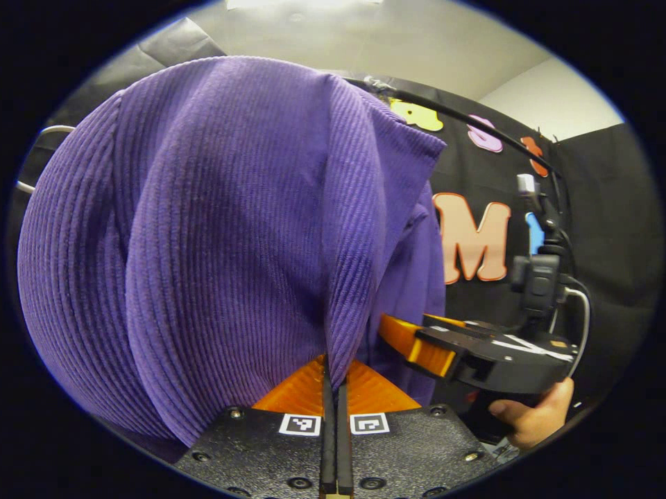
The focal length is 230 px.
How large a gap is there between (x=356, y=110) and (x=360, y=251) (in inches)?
3.51

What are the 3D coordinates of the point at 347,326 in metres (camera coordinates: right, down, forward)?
(0.007, 0.043, 0.104)

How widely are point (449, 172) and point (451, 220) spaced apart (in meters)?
0.177

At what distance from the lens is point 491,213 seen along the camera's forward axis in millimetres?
545

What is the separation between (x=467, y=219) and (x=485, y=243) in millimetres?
103

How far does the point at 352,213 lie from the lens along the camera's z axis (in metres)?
0.102

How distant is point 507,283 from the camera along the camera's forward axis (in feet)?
1.805

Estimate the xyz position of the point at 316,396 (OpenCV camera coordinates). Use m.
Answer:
(-0.008, 0.078, 0.082)

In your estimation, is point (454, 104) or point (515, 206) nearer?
point (515, 206)

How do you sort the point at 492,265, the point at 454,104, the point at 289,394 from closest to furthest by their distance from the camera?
the point at 289,394, the point at 492,265, the point at 454,104

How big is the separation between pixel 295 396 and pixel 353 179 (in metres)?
0.121

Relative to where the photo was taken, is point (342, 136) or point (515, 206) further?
point (515, 206)

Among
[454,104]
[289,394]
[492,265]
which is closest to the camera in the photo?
[289,394]

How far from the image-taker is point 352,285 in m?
0.105

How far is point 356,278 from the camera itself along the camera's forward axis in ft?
0.342

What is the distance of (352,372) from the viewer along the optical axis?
0.355 ft

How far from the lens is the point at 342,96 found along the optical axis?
0.099 meters

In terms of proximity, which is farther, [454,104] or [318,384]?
[454,104]

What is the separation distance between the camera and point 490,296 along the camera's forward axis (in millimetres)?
549

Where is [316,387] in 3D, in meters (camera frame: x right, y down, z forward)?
(-0.008, 0.079, 0.091)

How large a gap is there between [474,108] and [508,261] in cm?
77.0

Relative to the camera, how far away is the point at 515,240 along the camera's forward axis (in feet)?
1.800

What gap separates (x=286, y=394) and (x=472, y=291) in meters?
0.636
